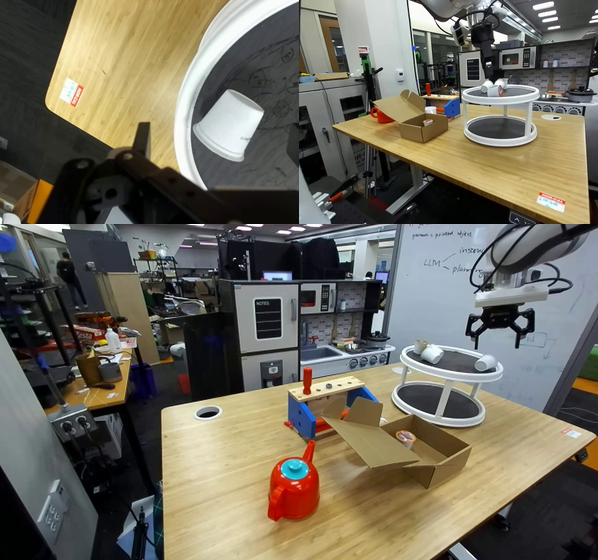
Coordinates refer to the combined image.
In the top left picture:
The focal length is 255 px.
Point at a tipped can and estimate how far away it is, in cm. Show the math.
Position in the image: (231, 125)
Endpoints: (208, 112), (252, 136)
Size in pixels = sqrt((252 - 208)^2 + (136 - 112)^2) = 50 px
Real size ≈ 3.9 cm
Depth = focal length * real size / size in pixels = 255 * 3.9 / 50 = 19.9 cm
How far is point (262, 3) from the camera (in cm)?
18.4
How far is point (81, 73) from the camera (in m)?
0.455
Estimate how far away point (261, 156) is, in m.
0.247
